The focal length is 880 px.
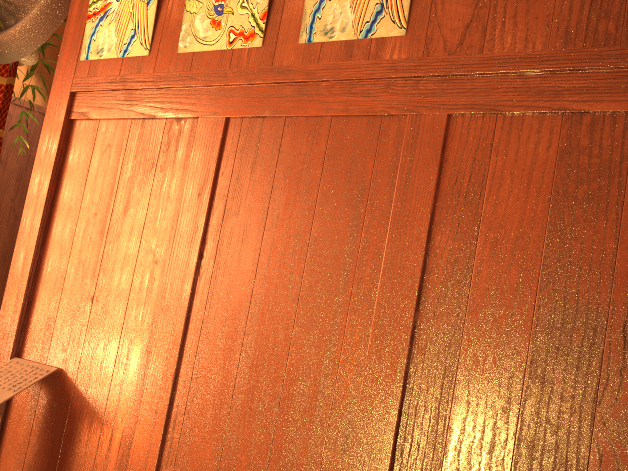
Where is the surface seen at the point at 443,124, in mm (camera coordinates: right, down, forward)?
(325, -279, 2199)

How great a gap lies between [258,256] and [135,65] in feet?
3.03

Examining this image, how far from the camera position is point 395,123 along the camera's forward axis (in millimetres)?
2312

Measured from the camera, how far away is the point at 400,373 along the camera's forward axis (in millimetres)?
2140

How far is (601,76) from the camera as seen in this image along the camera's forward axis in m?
1.93

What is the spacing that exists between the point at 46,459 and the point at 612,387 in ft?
6.33

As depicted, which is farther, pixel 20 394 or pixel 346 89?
pixel 20 394

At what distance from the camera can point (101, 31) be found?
126 inches

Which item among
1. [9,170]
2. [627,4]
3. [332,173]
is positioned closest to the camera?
[627,4]

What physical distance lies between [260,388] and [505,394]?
2.46ft

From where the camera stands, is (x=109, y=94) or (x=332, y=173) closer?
(x=332, y=173)

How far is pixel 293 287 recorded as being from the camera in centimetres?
243

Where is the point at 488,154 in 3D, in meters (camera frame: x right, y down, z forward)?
(0.42, -0.20, 2.11)

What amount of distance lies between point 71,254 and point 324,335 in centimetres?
117

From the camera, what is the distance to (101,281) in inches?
117

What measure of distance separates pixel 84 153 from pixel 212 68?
2.17ft

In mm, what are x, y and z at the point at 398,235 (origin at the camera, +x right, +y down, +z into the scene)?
(213, 0, 2222)

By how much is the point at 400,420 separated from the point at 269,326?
0.51 meters

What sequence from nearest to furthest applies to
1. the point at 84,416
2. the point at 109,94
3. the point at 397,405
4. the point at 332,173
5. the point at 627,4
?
1. the point at 627,4
2. the point at 397,405
3. the point at 332,173
4. the point at 84,416
5. the point at 109,94

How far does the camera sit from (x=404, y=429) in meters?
2.11

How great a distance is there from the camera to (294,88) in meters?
2.56

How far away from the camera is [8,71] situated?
477 centimetres

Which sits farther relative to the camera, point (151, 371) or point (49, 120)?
point (49, 120)
